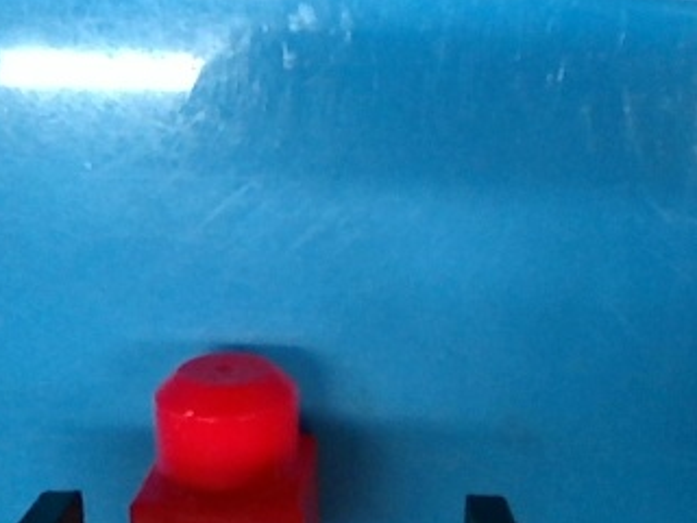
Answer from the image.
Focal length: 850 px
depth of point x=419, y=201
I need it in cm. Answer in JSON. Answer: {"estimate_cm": 16.5}
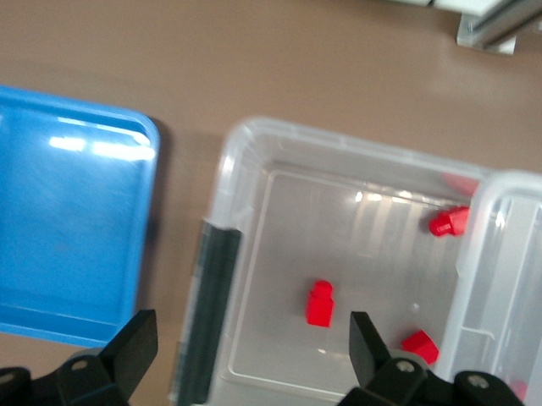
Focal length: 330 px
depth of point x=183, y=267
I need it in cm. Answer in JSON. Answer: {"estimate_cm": 47.0}
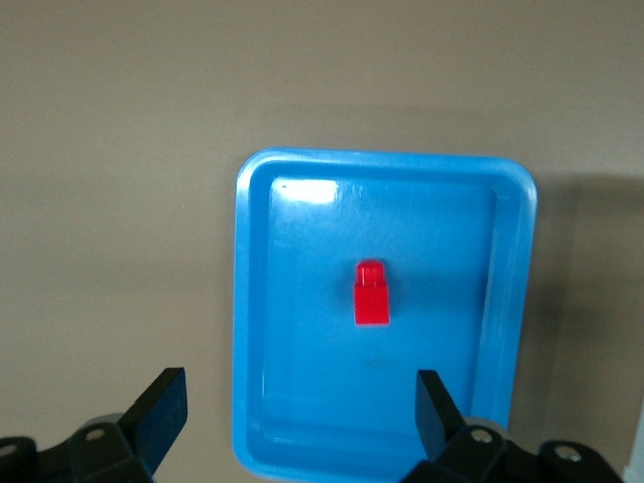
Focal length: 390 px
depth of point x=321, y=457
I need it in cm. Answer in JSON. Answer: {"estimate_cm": 40.8}
